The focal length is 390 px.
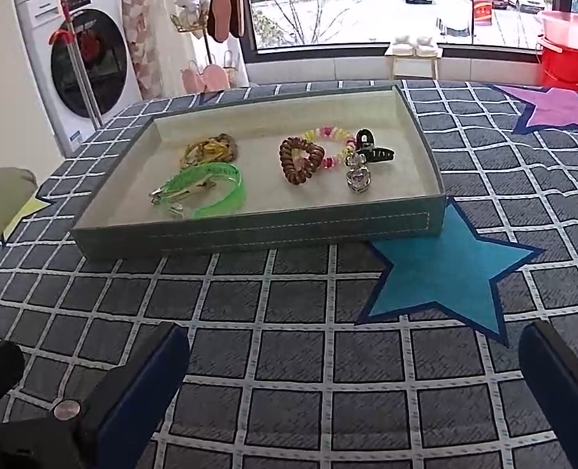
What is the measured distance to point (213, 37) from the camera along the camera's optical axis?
166.2cm

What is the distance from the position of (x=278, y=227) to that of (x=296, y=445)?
0.142 meters

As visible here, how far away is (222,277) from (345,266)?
8.4cm

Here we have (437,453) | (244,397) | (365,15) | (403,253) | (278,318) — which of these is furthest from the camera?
(365,15)

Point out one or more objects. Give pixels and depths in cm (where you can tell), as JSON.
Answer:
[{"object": "grey checked tablecloth", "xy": [363, 417], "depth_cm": 17.7}, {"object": "pastel bead bracelet", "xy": [328, 147]}]

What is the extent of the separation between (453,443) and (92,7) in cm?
191.8

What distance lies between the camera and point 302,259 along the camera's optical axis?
269 mm

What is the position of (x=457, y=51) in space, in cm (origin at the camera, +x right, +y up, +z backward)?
(84.6, 95.1, -172.7)

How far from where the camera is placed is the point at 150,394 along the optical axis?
8.7 centimetres

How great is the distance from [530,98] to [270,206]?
36.7 cm

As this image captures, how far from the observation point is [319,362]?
20.7cm

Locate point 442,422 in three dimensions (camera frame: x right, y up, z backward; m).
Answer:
(0.071, -0.093, -0.165)

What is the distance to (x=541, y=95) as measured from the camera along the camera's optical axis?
0.411 metres

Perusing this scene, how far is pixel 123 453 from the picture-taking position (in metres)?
0.071

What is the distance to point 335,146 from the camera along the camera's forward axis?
36.9 cm

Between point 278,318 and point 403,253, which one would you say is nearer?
point 278,318

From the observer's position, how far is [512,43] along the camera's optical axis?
1671 mm

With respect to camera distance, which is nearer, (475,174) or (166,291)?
(166,291)
